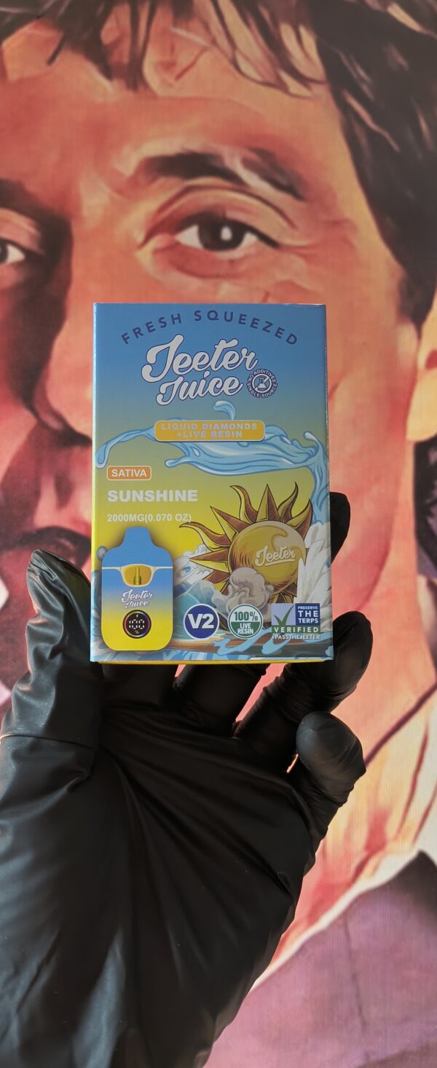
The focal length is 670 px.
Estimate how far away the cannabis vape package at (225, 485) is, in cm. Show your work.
Endpoints: (211, 305), (211, 662)
Real size ≈ 11.6 cm
Size in the image = 662 - 305 = 357 px
Distance from the camera = focal length × real size / size in the image = 670 × 11.6 / 357 = 21.8 cm
